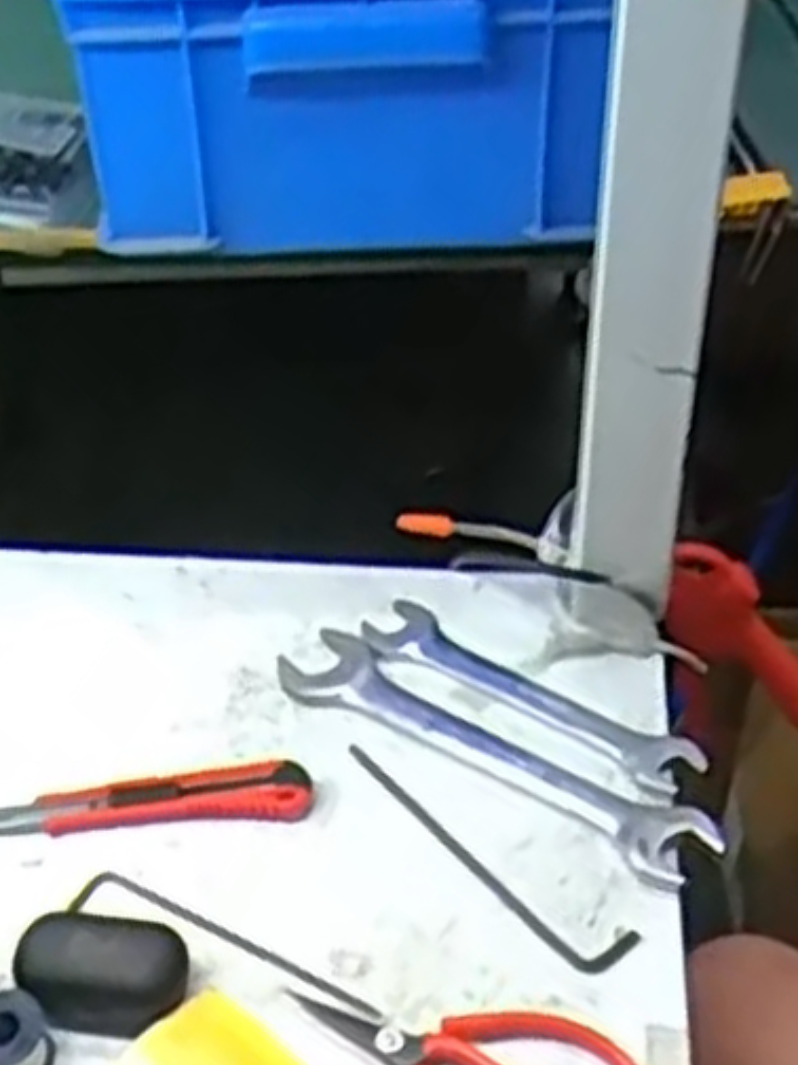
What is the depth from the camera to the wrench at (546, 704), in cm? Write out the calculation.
Edges: (365, 622), (671, 774)
Real size across the line of sight: about 14.8 cm
Apparent size = sqrt((671 - 365)^2 + (774 - 622)^2) = 342 px
Focal length: about 1490 px
Distance from the camera = focal length * real size / apparent size = 1490 * 14.8 / 342 = 64.5 cm
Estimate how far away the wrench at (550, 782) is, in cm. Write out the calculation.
Edges: (278, 657), (678, 862)
Real size across the line of sight: about 18.7 cm
Apparent size = sqrt((678 - 278)^2 + (862 - 657)^2) = 449 px
Distance from the camera = focal length * real size / apparent size = 1490 * 18.7 / 449 = 62.1 cm
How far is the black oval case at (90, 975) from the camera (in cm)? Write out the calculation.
Edges: (12, 973), (189, 973)
Real size across the line of sight: about 6.5 cm
Apparent size = 189 - 12 = 177 px
Distance from the camera = focal length * real size / apparent size = 1490 * 6.5 / 177 = 54.7 cm
